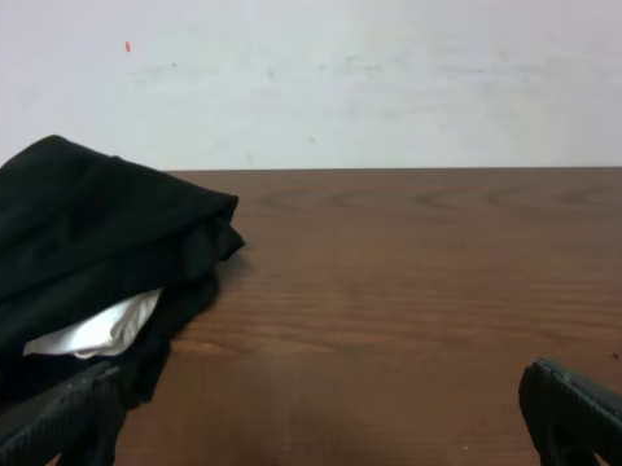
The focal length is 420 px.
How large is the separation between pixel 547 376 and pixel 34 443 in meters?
0.095

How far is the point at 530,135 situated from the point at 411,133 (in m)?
0.174

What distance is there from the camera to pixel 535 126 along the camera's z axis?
58.4 cm

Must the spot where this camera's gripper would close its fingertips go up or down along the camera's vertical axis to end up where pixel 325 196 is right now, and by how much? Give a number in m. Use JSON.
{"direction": "up", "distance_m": 0.082}

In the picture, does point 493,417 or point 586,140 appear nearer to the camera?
point 493,417

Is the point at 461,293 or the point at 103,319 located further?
the point at 461,293

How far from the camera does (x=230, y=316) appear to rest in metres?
0.354

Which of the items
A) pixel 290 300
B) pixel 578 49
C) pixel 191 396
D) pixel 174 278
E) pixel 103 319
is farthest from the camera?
pixel 578 49

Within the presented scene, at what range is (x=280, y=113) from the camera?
1.894 ft

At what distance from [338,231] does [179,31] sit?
32.5 cm

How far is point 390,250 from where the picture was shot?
1.431 feet

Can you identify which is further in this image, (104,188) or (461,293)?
(461,293)

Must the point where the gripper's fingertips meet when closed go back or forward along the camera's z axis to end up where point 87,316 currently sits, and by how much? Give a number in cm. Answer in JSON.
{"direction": "forward", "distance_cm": 15.2}

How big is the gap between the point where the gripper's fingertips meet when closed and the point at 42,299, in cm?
20.4

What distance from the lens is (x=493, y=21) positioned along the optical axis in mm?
516

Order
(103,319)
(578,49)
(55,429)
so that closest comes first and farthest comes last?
(55,429)
(103,319)
(578,49)

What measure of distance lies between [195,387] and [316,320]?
0.107 metres

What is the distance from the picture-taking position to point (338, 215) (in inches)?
19.68

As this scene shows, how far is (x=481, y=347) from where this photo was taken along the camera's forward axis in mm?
320

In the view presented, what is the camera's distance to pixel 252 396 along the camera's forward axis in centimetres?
28.5

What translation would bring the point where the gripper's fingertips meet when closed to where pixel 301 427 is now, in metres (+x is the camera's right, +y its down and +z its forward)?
(-0.009, 0.089, 0.169)

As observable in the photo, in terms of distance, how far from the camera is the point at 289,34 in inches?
20.78

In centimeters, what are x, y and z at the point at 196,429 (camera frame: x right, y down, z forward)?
(-7.2, 12.3, 26.5)

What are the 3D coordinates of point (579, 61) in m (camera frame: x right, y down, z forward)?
(0.357, -0.228, 0.541)

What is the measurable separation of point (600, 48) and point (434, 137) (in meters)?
0.238

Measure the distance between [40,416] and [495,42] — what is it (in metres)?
0.604

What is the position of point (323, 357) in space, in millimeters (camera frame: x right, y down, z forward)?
(9, 93, 313)
